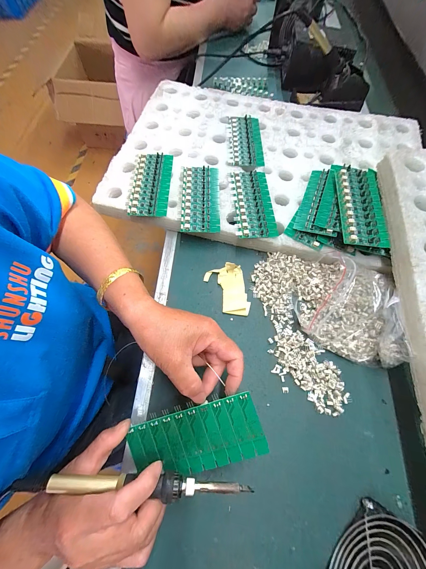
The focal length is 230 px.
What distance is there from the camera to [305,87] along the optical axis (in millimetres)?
542

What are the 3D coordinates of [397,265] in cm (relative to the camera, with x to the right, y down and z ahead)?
(24.5, -2.5, 30.0)

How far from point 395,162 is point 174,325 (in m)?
0.39

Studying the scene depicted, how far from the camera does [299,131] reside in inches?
18.20

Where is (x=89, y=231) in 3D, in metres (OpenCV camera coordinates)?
(-0.147, -0.062, 0.268)

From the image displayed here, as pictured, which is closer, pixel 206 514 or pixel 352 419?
pixel 206 514

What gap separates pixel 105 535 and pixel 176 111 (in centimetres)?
63.8

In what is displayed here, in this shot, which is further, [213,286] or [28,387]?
[213,286]

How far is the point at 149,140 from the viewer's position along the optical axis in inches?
17.39

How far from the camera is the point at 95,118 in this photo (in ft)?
4.13

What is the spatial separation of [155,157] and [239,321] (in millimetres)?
328

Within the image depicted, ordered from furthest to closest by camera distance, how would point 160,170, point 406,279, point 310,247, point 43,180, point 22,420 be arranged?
point 160,170 → point 310,247 → point 406,279 → point 43,180 → point 22,420

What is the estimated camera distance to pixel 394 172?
1.080 ft

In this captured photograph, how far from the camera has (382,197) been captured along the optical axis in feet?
1.14

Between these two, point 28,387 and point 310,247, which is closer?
point 28,387

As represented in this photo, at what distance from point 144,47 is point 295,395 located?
92.1cm

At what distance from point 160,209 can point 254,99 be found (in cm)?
36.6

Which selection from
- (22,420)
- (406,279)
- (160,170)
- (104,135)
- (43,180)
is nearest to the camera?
(22,420)

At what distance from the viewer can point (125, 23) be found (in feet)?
2.04

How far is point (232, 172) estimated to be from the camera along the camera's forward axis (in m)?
0.41

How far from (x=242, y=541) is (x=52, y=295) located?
1.070 ft

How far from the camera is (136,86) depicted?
0.77 metres

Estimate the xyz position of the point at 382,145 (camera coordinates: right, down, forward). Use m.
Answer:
(0.332, -0.272, 0.445)
